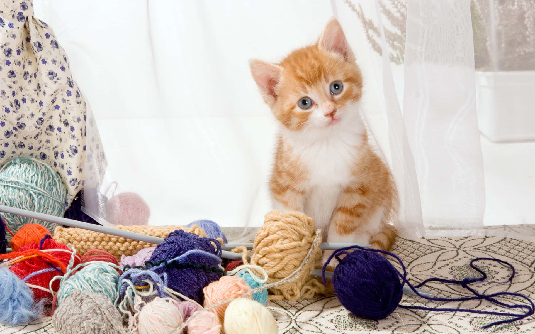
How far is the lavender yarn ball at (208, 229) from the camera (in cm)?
117.1
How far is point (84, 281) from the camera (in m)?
1.067
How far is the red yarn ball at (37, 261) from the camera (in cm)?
109.0
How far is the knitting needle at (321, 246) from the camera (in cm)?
110.9
